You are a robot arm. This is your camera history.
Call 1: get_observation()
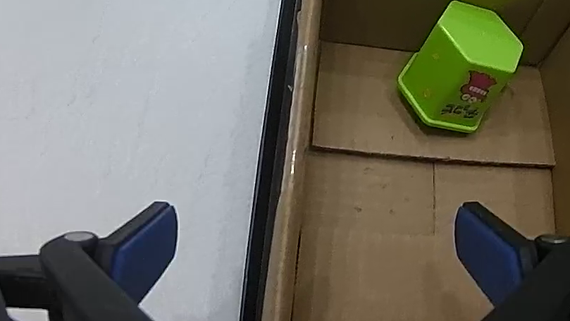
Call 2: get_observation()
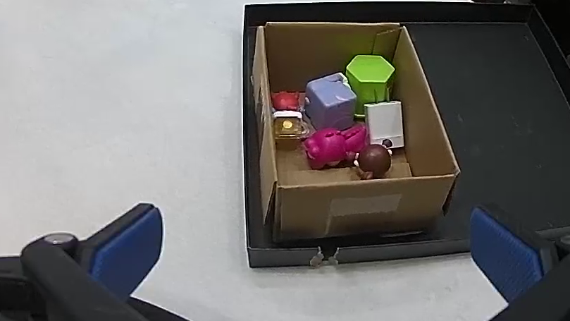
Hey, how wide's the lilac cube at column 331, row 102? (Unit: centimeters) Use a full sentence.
The real width of the lilac cube at column 331, row 102 is roughly 5.2cm.
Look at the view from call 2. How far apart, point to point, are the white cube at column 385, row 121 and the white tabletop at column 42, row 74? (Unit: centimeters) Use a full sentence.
The real-world distance between the white cube at column 385, row 121 and the white tabletop at column 42, row 74 is approximately 43.3cm.
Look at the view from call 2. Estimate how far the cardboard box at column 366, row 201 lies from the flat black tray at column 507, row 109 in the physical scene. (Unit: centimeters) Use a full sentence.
The flat black tray at column 507, row 109 and the cardboard box at column 366, row 201 sit about 28.1cm from each other.
